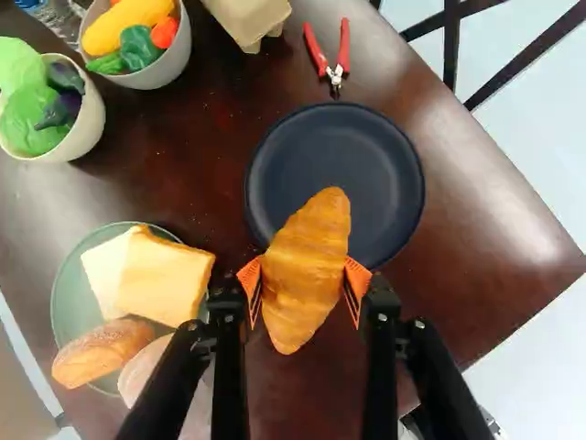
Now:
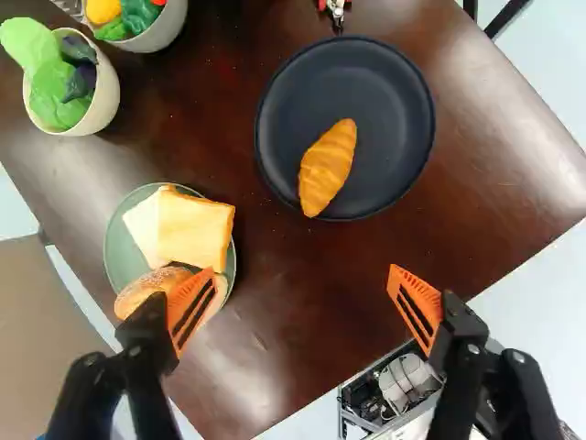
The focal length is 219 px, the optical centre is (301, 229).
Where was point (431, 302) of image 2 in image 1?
moved
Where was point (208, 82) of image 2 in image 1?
[202, 125]
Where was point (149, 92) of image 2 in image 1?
[138, 127]
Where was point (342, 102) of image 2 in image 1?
[337, 159]
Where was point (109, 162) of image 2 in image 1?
[78, 193]
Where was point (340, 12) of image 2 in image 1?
[338, 80]
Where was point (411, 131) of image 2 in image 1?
[402, 193]
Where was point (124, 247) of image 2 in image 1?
[78, 290]
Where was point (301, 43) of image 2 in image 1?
[300, 101]
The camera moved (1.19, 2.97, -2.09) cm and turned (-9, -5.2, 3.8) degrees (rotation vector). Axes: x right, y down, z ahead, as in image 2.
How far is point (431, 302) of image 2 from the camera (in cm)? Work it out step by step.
Match in image 1: it moved, so can't triangulate
Depth by eye ≈ 13.4 cm
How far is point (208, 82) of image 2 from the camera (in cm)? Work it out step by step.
Match in image 1: (202, 125)
Lens distortion: small
Without the rotation = (202, 125) rotated by (9, 5.2, -3.8) degrees = (209, 91)
Disparity in y = 91 - 82 = 9 px, too small to triangulate
Depth by eye ≈ 35.4 cm
